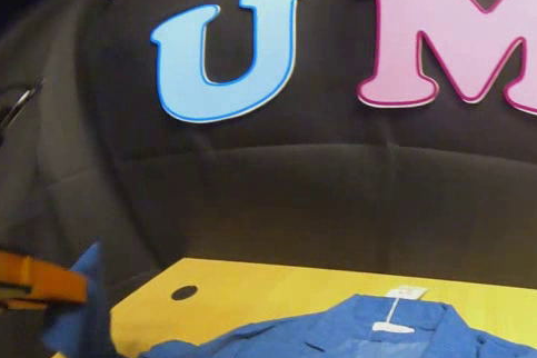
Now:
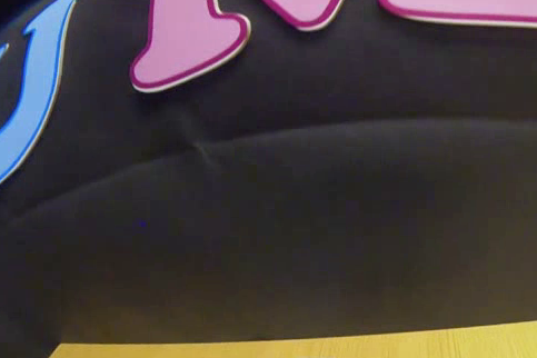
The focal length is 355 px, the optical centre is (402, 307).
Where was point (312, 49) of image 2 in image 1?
[466, 110]
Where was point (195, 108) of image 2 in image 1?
[392, 122]
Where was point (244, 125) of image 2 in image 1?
[421, 142]
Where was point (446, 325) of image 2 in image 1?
[498, 283]
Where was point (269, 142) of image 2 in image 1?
[432, 155]
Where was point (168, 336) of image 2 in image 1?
[304, 261]
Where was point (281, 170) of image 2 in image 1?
[434, 171]
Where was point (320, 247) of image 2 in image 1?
[440, 218]
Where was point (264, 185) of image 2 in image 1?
[421, 177]
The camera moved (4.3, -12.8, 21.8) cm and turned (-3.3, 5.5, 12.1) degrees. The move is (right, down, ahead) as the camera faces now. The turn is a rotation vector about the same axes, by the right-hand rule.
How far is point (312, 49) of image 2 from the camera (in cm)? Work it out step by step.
Match in image 1: (466, 110)
Lens distortion: too large to triangulate
Depth ≈ 17.1 cm
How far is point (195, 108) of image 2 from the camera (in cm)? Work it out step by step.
Match in image 1: (392, 122)
Lens distortion: too large to triangulate
Depth ≈ 19.5 cm
